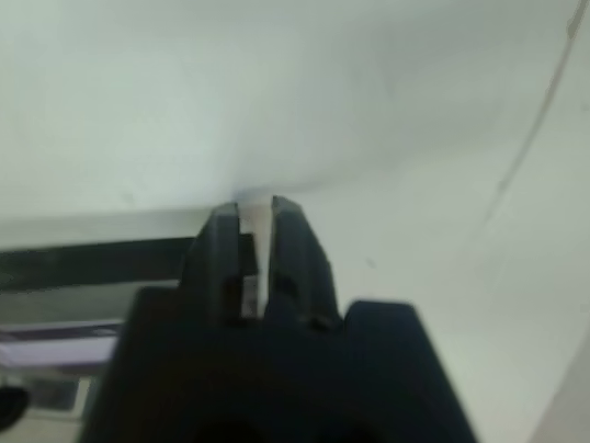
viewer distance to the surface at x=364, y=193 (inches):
5.2
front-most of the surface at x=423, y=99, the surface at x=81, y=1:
surface at x=81, y=1
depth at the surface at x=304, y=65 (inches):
4.1
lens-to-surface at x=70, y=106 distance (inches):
4.0
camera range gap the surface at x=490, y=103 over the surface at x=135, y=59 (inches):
0.8
